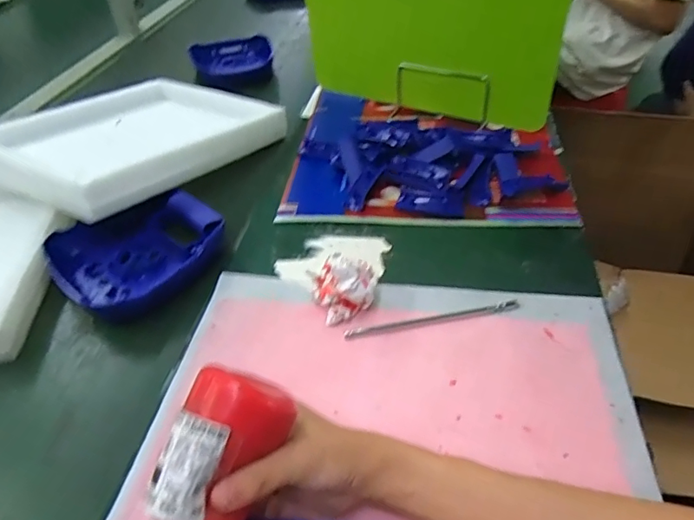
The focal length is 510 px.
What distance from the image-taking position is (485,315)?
0.50m

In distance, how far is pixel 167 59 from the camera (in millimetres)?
1306

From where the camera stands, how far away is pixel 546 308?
0.51 metres

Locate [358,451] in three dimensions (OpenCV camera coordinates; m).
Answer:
(0.008, 0.128, 0.339)

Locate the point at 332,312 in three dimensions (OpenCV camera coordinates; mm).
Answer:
(-14, 52, 498)

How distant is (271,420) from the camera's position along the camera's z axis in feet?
0.96

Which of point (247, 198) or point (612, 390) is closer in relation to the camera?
point (612, 390)

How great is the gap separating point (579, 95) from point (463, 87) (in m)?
0.85

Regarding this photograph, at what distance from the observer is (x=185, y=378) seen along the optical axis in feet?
1.51

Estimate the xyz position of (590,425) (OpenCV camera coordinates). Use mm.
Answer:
(198, 135, 412)

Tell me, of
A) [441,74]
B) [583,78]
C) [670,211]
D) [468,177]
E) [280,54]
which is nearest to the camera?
[468,177]

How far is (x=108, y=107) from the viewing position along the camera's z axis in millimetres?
803

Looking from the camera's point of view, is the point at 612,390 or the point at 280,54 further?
the point at 280,54

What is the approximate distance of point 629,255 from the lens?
1.23 m

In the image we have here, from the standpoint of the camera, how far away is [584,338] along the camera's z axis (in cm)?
48.3

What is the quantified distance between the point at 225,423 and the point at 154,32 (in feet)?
4.05

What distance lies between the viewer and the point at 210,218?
0.61 metres

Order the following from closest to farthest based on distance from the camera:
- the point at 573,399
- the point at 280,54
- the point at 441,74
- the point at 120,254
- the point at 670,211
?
the point at 573,399
the point at 120,254
the point at 441,74
the point at 280,54
the point at 670,211

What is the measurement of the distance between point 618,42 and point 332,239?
1.12m

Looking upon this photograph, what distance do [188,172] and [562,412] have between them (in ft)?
1.69

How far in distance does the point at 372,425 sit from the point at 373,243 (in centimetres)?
23.6

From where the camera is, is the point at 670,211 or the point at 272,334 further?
the point at 670,211

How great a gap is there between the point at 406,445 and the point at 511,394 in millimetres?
137
